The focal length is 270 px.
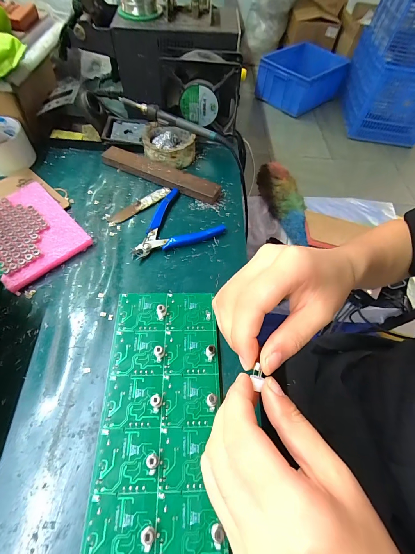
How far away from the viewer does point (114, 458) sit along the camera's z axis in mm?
220

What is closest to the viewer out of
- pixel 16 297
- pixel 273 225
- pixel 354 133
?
pixel 16 297

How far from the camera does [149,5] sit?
17.03 inches

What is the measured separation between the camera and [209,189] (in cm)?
40.3

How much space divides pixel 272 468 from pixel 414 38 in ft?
8.720

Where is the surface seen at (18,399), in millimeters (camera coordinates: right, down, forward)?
(-177, 115, 247)

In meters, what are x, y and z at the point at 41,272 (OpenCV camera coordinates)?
(-0.197, -0.005, 0.317)

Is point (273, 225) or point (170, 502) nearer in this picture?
point (170, 502)

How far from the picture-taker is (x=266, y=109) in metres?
2.485

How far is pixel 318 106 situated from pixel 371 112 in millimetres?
453

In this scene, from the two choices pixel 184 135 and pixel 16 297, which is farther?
pixel 184 135

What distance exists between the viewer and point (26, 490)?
21.2cm

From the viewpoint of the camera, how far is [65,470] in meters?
0.221

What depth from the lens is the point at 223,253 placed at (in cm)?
35.5

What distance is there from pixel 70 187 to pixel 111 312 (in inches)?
9.14

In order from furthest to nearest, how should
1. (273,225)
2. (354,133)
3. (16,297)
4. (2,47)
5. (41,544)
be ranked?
(354,133) > (273,225) > (2,47) > (16,297) > (41,544)

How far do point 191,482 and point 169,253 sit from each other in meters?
0.240

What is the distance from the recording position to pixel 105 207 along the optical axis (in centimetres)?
39.4

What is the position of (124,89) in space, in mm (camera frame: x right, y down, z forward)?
(-146, -324, 477)

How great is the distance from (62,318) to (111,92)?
1.403ft

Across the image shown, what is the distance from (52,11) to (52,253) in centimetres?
49.1

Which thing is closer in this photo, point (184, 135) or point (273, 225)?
point (184, 135)

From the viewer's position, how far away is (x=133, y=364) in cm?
26.2
